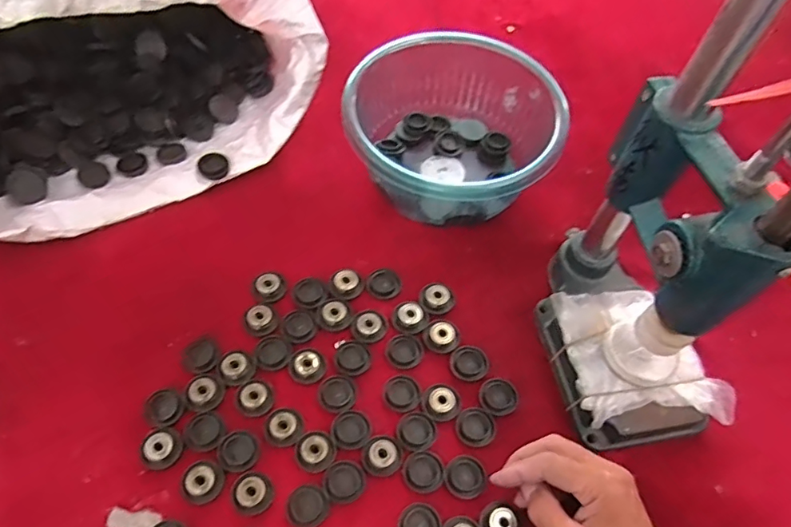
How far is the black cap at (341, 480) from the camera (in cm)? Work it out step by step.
Opposite edges: (344, 461), (344, 503)
True size ≈ 3.4 cm
Size in pixels = 503 - 461 = 42 px
Focal length ≈ 510 px
Depth = focal length × true size / size in pixels = 510 × 3.4 / 42 = 41.3 cm
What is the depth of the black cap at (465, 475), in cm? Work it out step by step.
Opposite edges: (465, 455), (465, 499)
True size ≈ 3.5 cm
Size in pixels = 499 - 455 = 44 px
Depth = focal length × true size / size in pixels = 510 × 3.5 / 44 = 40.6 cm
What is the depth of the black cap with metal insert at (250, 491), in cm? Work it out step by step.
Opposite edges: (252, 472), (252, 515)
True size ≈ 3.4 cm
Size in pixels = 515 - 472 = 43 px
Depth = focal length × true size / size in pixels = 510 × 3.4 / 43 = 40.3 cm
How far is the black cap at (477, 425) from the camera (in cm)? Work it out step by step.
Opposite edges: (455, 427), (495, 427)
True size ≈ 3.4 cm
Size in pixels = 495 - 455 = 40 px
Depth = focal length × true size / size in pixels = 510 × 3.4 / 40 = 43.4 cm
